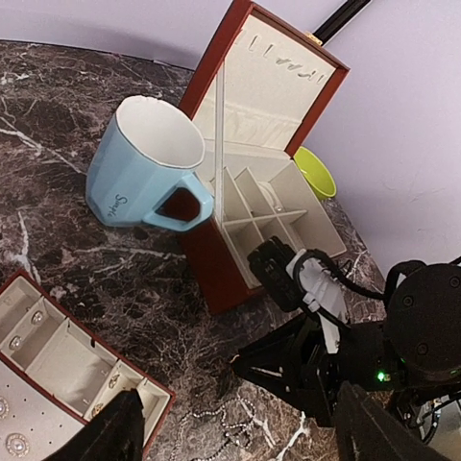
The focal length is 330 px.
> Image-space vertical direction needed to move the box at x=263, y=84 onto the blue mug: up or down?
down
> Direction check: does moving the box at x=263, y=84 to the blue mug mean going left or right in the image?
left
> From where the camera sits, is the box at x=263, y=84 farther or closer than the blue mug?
farther
